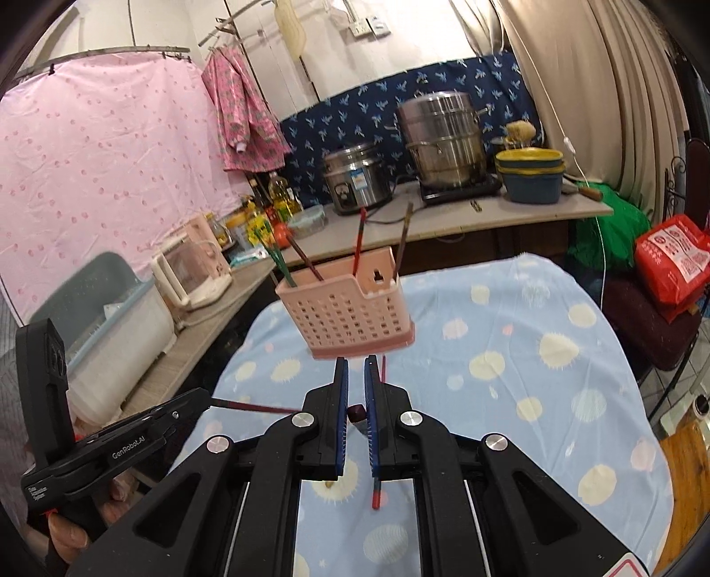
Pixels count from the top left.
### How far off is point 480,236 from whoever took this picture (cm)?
I'd say 78.3 cm.

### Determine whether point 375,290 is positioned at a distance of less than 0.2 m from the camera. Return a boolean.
False

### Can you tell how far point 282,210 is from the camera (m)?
I'd estimate 1.136 m.

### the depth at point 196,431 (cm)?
Looks like 40.6 cm.

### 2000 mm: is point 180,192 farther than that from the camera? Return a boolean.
False

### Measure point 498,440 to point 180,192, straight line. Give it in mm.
Somewhere around 1208 mm.

